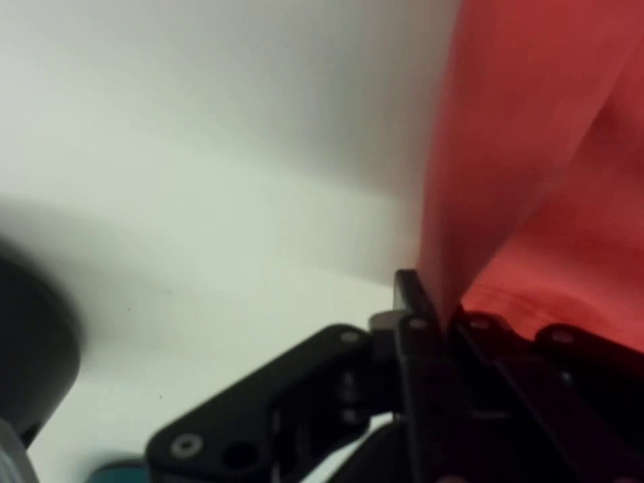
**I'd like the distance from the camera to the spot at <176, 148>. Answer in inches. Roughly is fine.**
7 in

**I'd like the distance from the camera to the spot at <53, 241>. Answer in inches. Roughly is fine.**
9 in

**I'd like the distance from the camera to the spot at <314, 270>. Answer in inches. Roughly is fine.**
9 in

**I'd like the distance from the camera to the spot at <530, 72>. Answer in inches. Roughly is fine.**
6 in

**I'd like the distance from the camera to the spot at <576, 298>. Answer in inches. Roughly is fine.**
8 in

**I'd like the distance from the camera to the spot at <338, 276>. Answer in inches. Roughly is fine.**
9 in

